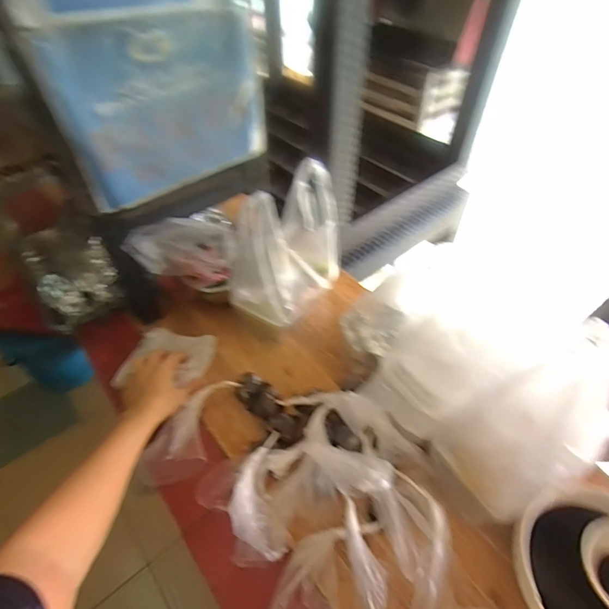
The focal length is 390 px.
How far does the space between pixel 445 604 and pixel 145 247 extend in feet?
2.00

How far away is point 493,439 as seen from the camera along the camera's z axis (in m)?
0.46

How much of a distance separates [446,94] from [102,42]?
119.2 centimetres

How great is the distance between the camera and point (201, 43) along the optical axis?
0.50m

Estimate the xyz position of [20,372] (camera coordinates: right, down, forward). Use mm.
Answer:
(-1051, 254, 1455)

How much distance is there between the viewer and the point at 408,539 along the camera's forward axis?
0.45m

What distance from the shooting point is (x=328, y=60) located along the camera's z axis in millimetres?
618

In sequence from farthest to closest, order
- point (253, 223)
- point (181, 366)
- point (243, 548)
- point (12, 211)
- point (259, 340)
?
1. point (12, 211)
2. point (259, 340)
3. point (181, 366)
4. point (253, 223)
5. point (243, 548)

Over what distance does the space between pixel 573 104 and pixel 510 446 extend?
0.83 m

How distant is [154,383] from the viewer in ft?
1.87

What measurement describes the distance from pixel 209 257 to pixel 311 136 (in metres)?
0.29

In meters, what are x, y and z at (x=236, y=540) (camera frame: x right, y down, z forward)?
(-0.084, 0.289, 0.481)

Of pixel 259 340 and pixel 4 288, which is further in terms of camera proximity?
pixel 4 288

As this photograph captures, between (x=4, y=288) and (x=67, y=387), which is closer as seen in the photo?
(x=4, y=288)

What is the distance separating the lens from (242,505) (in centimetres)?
47.2

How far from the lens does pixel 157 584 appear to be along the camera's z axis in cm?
113.8

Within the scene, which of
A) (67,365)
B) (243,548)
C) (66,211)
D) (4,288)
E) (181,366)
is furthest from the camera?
(67,365)

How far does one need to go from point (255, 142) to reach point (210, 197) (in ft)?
0.39

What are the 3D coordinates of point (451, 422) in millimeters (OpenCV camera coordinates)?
(183, 147, 489)

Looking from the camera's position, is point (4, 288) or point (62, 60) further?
point (4, 288)

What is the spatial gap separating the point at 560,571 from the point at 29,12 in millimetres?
1165

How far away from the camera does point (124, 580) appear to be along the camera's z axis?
114.3cm

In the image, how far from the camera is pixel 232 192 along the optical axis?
69.8 centimetres
